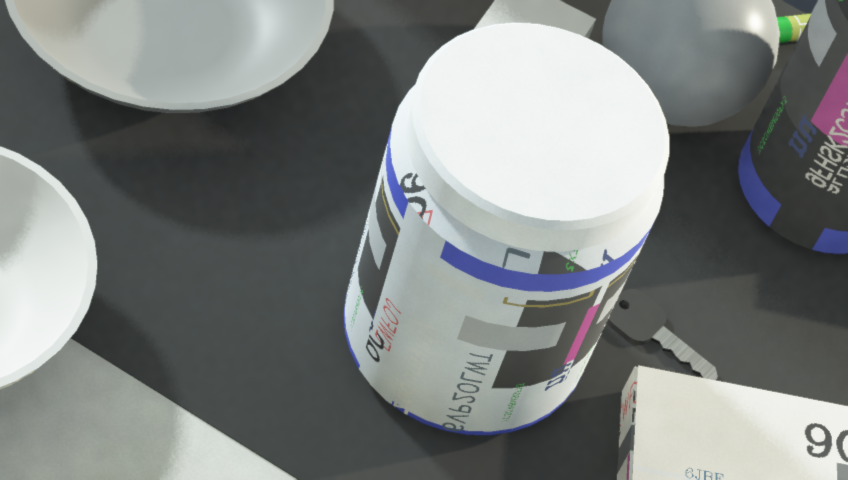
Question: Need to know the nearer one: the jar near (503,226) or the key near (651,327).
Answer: the jar

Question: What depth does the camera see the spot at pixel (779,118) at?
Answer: about 70.6 cm

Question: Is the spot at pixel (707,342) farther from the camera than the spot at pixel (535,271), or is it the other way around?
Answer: the spot at pixel (707,342)

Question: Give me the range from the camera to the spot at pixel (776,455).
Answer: about 65.9 cm

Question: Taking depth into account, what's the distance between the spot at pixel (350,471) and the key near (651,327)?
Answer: about 12.7 cm

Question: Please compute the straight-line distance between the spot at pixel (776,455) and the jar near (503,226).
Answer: about 15.3 cm

